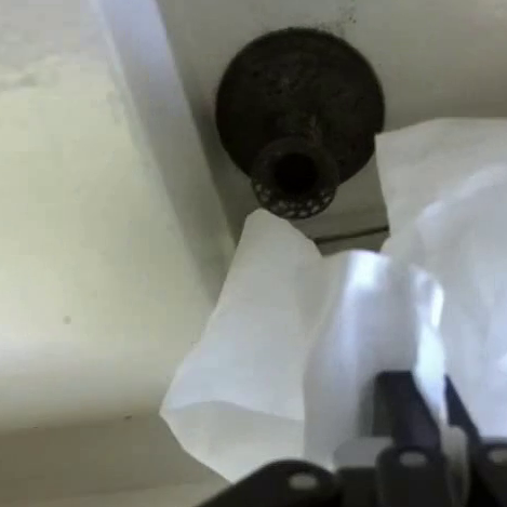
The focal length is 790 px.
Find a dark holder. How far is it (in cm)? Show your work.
Location: (301, 101)
Edge pixels: (233, 160), (373, 70)
Apparent size = sqrt((373 - 233)^2 + (160 - 70)^2) = 166 px
True size: about 9.3 cm
Depth = focal length * true size / apparent size = 790 * 9.3 / 166 = 44.3 cm
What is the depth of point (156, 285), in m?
0.266
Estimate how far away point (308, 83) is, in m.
0.436
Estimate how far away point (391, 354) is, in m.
0.164
